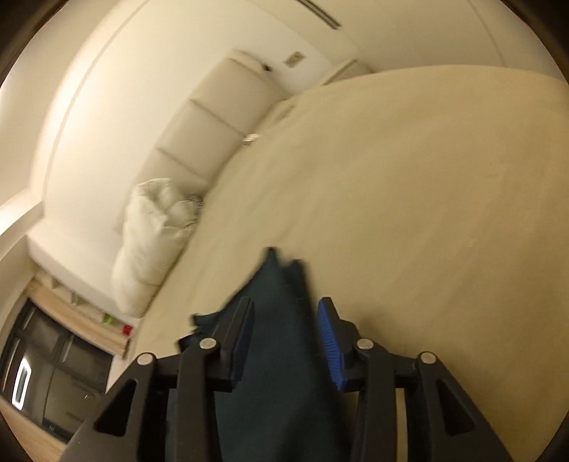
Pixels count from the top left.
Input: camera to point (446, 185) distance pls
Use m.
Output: Approximately 0.124 m.
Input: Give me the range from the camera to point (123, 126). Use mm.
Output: Roughly 1300 mm.
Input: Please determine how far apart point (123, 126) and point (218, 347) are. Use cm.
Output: The distance is about 215.2 cm.
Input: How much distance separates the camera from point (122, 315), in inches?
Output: I'd estimate 73.9 in.
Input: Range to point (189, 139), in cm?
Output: 140.3 cm.
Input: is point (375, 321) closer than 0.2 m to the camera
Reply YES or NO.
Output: YES
